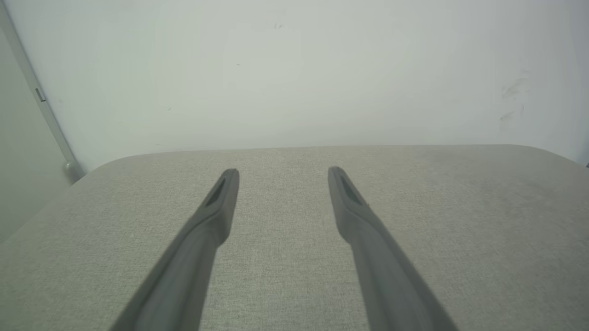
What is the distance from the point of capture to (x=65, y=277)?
227 millimetres

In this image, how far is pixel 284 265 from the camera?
245 mm

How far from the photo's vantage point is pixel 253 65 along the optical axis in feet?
1.968

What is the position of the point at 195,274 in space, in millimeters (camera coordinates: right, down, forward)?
(-28, 34, 64)

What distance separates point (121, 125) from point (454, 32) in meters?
0.984

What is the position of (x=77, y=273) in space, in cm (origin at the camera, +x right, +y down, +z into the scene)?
(-23.5, 12.7, 23.2)

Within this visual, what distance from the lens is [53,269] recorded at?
23.6 centimetres

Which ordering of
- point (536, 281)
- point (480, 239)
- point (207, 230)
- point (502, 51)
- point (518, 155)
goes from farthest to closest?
point (502, 51)
point (518, 155)
point (480, 239)
point (536, 281)
point (207, 230)

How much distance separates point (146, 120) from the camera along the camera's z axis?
2.163ft

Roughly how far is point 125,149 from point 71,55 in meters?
0.287

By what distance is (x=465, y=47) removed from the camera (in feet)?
1.985

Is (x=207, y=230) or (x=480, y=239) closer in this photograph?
(x=207, y=230)

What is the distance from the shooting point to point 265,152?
19.78 inches

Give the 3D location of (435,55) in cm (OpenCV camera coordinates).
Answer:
(39.5, -28.4, 61.3)

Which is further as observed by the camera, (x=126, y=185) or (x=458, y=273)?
(x=126, y=185)

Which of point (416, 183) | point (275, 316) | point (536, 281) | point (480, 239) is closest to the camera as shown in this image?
point (275, 316)

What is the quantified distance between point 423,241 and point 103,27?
0.806m

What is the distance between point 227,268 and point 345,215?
20.7 centimetres

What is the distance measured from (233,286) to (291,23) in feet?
1.891

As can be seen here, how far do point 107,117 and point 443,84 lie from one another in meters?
1.001

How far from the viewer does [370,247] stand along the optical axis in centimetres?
6.6

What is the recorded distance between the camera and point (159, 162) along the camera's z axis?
1.511 feet

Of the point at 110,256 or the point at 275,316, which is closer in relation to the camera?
the point at 275,316
